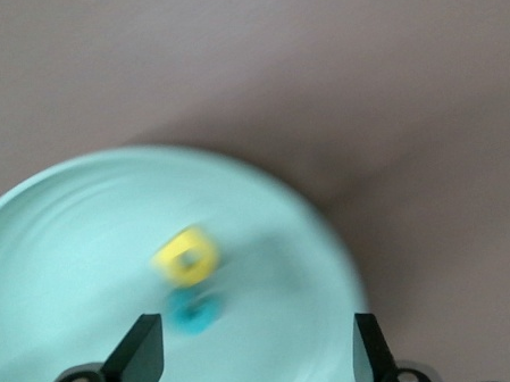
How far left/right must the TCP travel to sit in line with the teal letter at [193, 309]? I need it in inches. 1.4 in to the left.
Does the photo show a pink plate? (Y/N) N.
